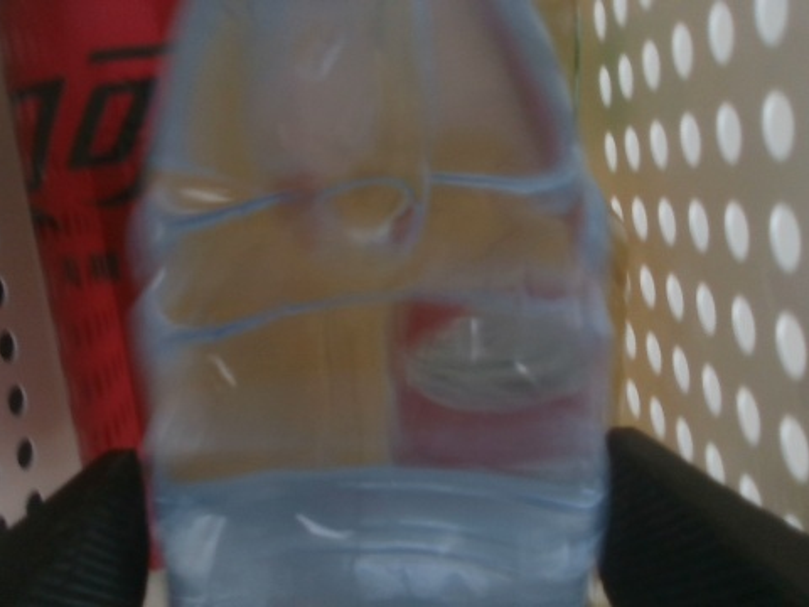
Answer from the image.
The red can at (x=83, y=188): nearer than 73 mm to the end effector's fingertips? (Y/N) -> N
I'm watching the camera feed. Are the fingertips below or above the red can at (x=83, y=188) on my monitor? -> below
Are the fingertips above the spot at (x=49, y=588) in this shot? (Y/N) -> Y
